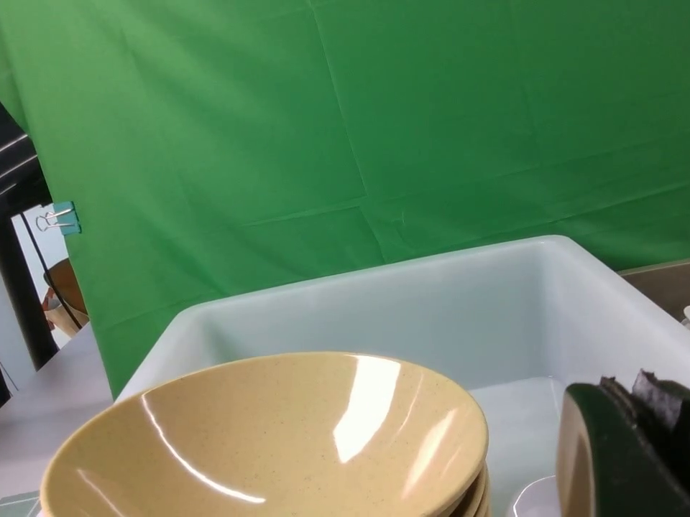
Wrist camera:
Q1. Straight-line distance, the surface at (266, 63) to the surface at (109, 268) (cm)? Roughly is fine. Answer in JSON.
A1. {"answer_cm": 27}

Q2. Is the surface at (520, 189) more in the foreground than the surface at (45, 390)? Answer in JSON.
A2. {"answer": true}

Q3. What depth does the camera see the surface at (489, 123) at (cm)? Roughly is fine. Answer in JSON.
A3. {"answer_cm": 64}

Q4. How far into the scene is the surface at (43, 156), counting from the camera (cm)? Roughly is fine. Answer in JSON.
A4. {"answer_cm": 68}

